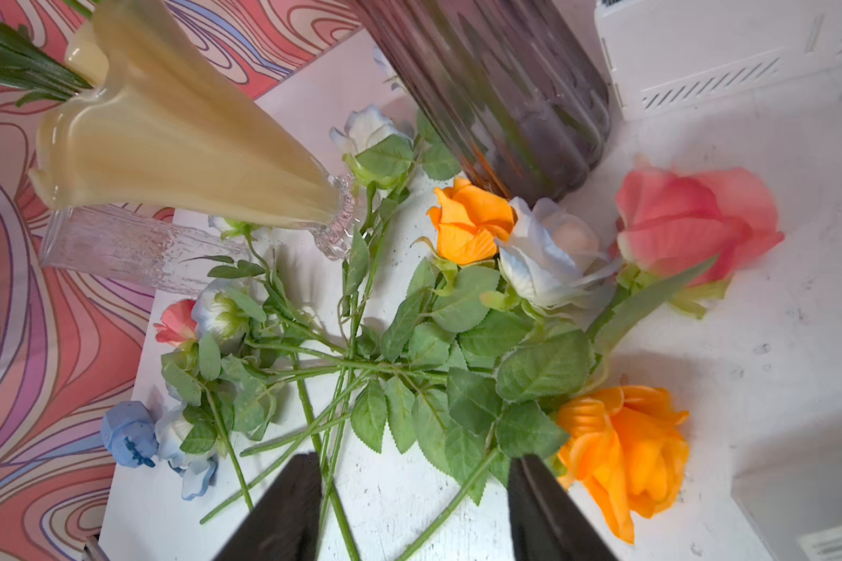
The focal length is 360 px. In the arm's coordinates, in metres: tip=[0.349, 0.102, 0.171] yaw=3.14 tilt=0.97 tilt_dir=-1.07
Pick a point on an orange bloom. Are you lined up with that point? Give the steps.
Orange bloom: at (627, 450)
Where the gripper would land if lowered straight down: (550, 445)
Gap right in the picture ≈ 0.034 m
Gap up in the picture ≈ 0.000 m
Picture right, in the arm's axes = (cos(yaw), sin(yaw)) = (cos(3.14), sin(3.14)) = (-1.000, 0.002)
Picture up, in the arm's axes = (-sin(yaw), cos(yaw)) = (-0.002, -1.000)
Move = gap right * picture right + gap up * picture up = 0.034 * (-1.000, 0.002) + 0.000 * (-0.002, -1.000) = (-0.034, 0.000) m
Goal = tip + move = (0.349, 0.102) + (-0.034, 0.000) = (0.315, 0.102) m
Distance to move = sqrt((-0.034)^2 + 0.000^2) = 0.034 m
Lined up (within 0.02 m)? 0.034 >= 0.02, so no
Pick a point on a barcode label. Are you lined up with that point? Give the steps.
Barcode label: at (839, 554)
Where the gripper would land if lowered straight down: (550, 445)
Gap right in the picture ≈ 0.098 m
Gap up in the picture ≈ -0.032 m
Picture right, in the arm's axes = (cos(yaw), sin(yaw)) = (cos(3.14), sin(3.14)) = (-1.000, 0.002)
Picture up, in the arm's axes = (-sin(yaw), cos(yaw)) = (-0.002, -1.000)
Move = gap right * picture right + gap up * picture up = 0.098 * (-1.000, 0.002) + (-0.032) * (-0.002, -1.000) = (-0.098, 0.032) m
Goal = tip + move = (0.349, 0.102) + (-0.098, 0.032) = (0.251, 0.134) m
Distance to move = sqrt((-0.098)^2 + 0.032^2) = 0.103 m
Lined up (within 0.02 m)? 0.103 >= 0.02, so no
